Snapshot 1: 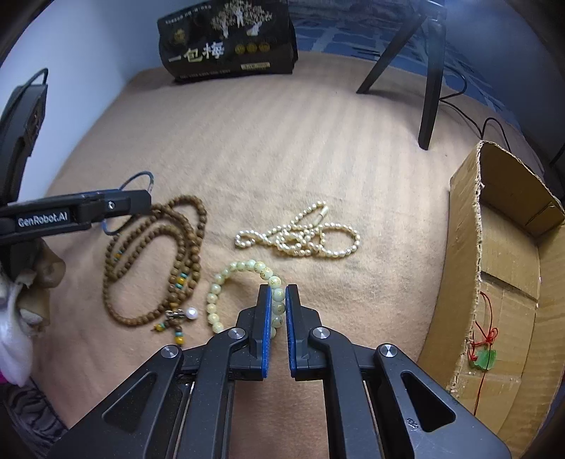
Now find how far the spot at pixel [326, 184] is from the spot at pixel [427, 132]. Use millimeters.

144 millimeters

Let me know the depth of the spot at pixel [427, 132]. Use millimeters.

181 millimeters

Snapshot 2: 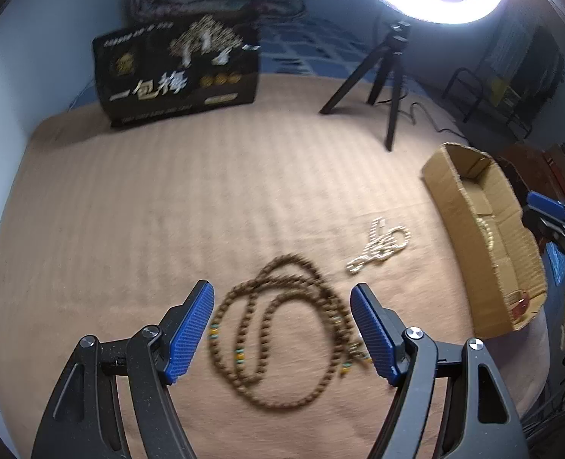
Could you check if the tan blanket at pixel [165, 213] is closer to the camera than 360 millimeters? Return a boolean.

true

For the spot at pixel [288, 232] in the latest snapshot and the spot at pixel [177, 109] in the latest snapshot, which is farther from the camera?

the spot at pixel [177, 109] in the latest snapshot

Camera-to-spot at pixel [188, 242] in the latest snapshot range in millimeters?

208 millimeters

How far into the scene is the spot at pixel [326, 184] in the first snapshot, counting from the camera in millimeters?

177 millimeters

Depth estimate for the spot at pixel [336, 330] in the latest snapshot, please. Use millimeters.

185 millimeters

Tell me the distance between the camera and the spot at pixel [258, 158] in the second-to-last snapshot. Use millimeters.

200 millimeters

